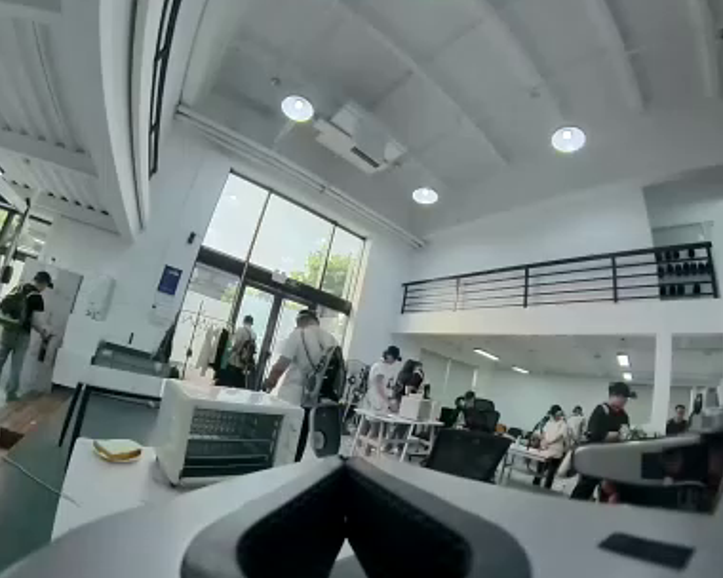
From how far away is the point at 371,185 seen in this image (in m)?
6.45

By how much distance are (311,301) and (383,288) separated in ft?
5.81

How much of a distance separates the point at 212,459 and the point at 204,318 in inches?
168.93

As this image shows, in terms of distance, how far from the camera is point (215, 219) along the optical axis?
480.9 cm

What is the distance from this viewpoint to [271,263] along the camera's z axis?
17.804 ft

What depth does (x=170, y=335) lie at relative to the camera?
13.045 feet

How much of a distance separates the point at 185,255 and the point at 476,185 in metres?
6.04

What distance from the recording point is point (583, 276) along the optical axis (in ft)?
13.77

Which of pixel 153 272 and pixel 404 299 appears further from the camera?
pixel 404 299

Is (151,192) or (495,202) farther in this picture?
(495,202)

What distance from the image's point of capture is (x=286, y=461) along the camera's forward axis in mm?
877

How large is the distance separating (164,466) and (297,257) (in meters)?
5.34

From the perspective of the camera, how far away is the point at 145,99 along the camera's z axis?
5.539 feet

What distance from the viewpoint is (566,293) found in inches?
169.69

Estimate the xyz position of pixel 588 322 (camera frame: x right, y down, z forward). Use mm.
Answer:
(3590, 454, 3906)

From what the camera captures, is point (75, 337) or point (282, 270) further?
point (282, 270)

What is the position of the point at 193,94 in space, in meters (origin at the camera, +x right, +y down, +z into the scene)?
(-2.780, -3.405, 3.979)
